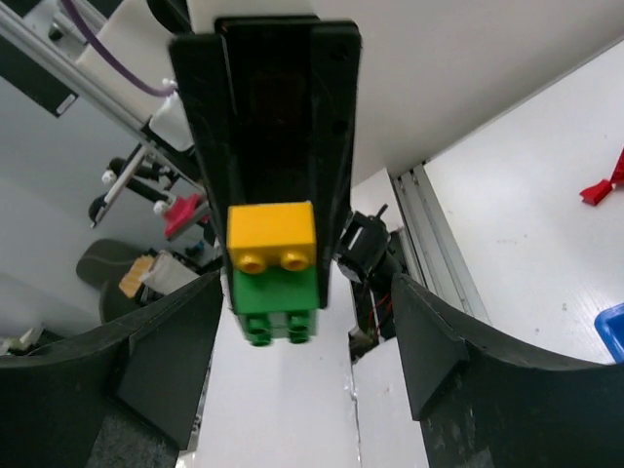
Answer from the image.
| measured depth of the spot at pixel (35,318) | 238.9 centimeters |
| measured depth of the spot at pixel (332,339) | 65.1 centimeters |
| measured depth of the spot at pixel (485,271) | 53.5 centimeters |
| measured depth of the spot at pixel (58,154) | 224.5 centimeters |
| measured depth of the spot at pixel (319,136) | 17.5 centimeters |
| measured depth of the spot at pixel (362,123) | 77.2 centimeters |
